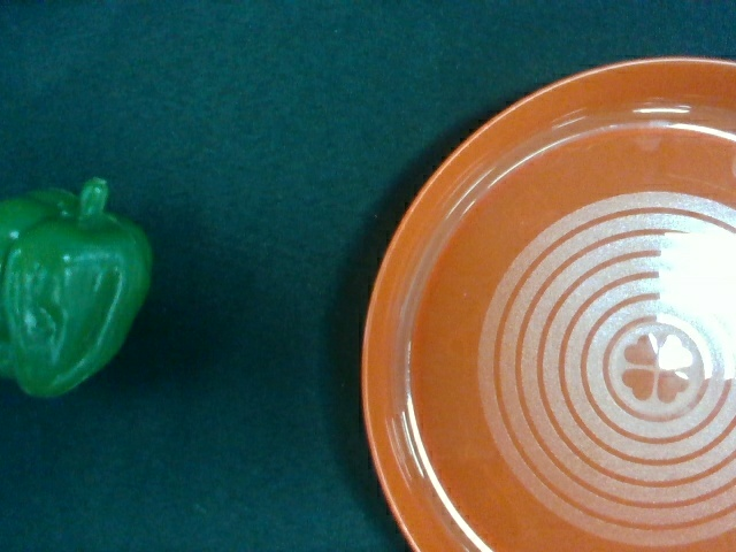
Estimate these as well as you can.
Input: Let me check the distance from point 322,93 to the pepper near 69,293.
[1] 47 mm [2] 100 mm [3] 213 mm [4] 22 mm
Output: 2
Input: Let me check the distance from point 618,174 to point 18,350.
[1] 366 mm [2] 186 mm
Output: 2
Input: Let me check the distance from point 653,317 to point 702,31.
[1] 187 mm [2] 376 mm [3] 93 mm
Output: 3
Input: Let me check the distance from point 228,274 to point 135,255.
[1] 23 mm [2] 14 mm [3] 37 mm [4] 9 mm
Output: 3
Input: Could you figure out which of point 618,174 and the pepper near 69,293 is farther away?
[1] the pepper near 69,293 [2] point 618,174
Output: 2
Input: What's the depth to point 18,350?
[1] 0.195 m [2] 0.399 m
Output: 1
